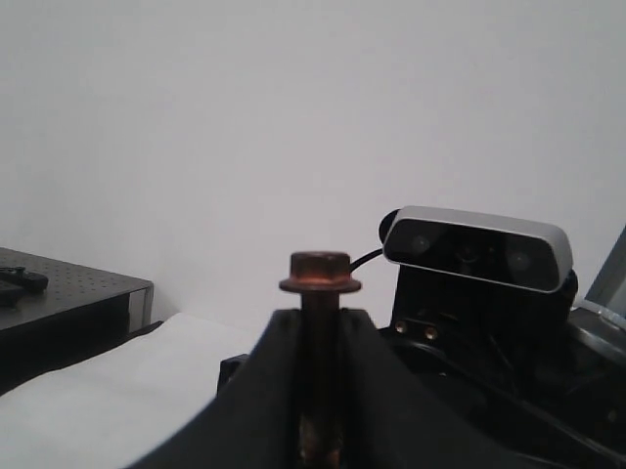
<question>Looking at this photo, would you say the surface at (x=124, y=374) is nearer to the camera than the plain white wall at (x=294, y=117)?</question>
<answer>Yes</answer>
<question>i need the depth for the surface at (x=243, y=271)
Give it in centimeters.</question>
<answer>Roughly 78.3 centimeters.</answer>
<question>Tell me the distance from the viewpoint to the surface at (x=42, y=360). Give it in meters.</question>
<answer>Maybe 0.621 meters.</answer>
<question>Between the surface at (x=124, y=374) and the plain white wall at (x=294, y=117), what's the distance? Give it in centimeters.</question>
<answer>It comes to 42.8 centimeters.</answer>
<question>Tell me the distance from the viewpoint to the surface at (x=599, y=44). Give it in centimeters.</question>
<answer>63.1 centimeters.</answer>
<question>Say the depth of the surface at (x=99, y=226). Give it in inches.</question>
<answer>The camera is 33.7 inches from the surface at (x=99, y=226).</answer>
